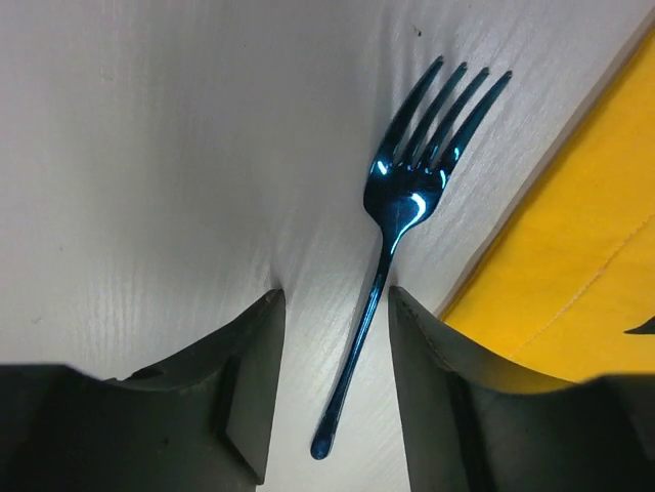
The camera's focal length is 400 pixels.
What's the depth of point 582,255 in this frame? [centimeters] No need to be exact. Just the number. 13
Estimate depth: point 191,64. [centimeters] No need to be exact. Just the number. 10
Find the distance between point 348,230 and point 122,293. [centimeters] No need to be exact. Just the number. 9
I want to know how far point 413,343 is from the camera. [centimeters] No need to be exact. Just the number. 10
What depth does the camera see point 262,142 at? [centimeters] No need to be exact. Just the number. 11
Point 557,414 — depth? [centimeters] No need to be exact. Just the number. 4
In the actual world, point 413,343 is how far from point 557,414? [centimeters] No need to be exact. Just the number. 6
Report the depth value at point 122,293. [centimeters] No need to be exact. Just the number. 15
